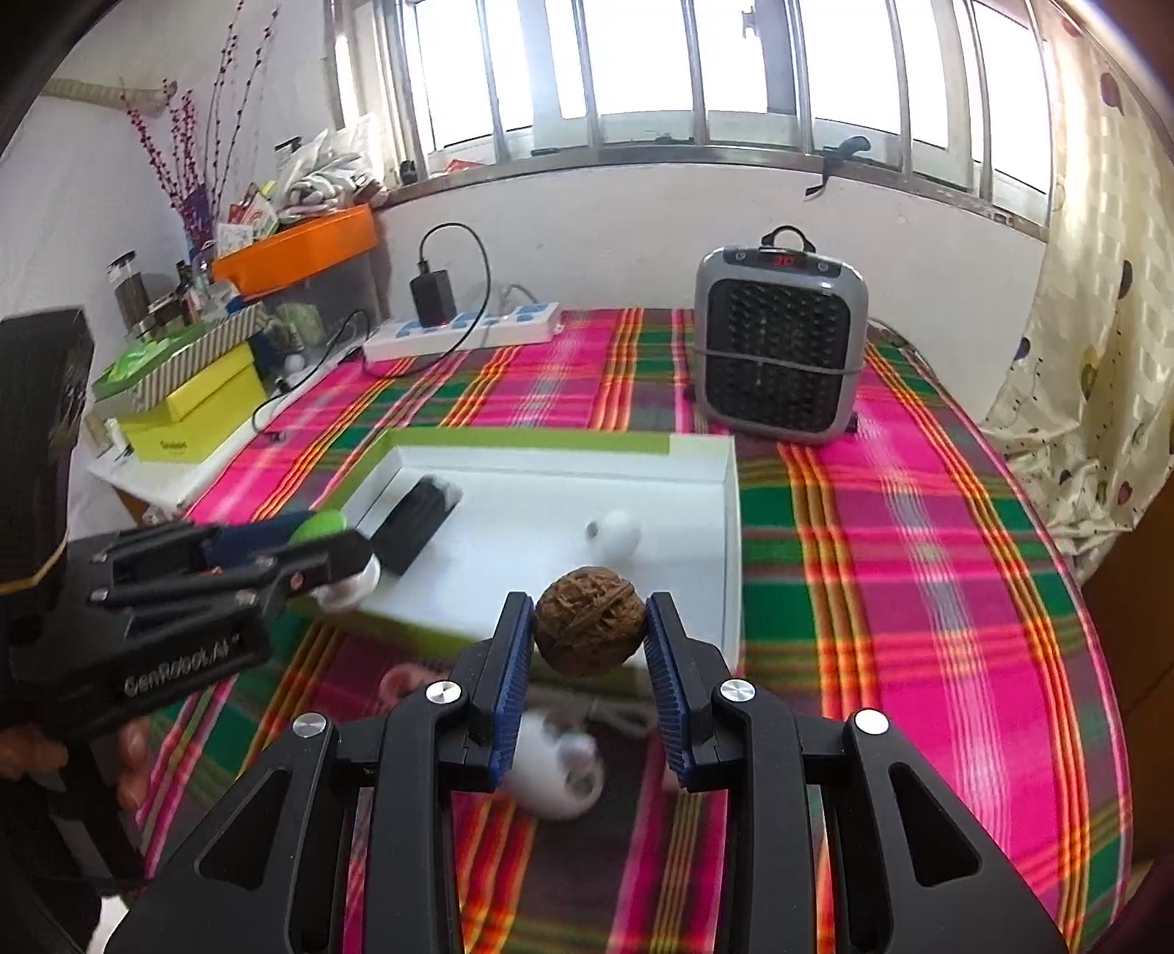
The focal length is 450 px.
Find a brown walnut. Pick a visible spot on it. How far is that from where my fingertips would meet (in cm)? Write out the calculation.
Where the fingertips would meet: at (587, 617), depth ~ 12.9 cm
Brown walnut: at (589, 621), depth ~ 10.7 cm
Ahead = object depth - fingertip depth = 10.7 - 12.9 = -2.2 cm
Right of the fingertips ~ 0.0 cm
Down from the fingertips ~ -0.5 cm
Distance = sqrt(ahead**2 + right**2 + down**2) = sqrt((-2.2)**2 + 0.0**2 + (-0.5)**2) = 2.3 cm
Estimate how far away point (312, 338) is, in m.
0.554
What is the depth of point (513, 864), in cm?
12.6
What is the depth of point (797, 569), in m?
0.218
